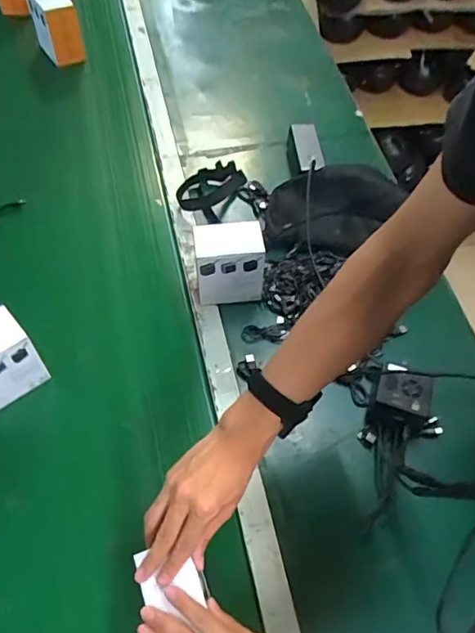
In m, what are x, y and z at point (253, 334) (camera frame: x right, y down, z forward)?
(0.026, 0.031, 0.794)

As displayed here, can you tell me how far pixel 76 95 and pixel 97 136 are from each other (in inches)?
4.12

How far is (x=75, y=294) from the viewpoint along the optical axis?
950mm

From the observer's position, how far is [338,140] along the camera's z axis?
3.653 feet

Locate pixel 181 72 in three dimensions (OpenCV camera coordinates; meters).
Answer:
(-0.119, -0.516, 1.177)

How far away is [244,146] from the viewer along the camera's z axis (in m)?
1.062

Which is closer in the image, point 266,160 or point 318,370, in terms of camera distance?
point 318,370

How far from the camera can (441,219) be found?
1.420 ft

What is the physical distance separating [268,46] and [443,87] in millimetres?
625

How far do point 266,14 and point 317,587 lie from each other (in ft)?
4.203

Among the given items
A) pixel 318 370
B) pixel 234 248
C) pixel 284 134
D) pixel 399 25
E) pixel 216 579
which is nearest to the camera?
pixel 318 370

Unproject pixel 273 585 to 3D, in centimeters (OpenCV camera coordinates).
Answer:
(4.4, 32.6, 59.2)

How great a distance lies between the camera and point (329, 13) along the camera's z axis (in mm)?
1390

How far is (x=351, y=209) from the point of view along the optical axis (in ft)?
2.928

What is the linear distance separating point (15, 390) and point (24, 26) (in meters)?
0.881

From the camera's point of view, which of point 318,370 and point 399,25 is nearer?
point 318,370

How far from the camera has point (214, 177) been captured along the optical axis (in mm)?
970

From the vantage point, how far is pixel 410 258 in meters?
0.454

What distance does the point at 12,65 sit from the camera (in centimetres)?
119.3

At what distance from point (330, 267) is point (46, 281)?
1.592ft

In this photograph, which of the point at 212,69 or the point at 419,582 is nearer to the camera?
the point at 419,582

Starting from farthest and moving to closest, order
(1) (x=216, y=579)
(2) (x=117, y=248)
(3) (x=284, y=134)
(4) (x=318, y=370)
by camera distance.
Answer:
(3) (x=284, y=134)
(2) (x=117, y=248)
(1) (x=216, y=579)
(4) (x=318, y=370)

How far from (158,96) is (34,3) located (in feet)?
0.944
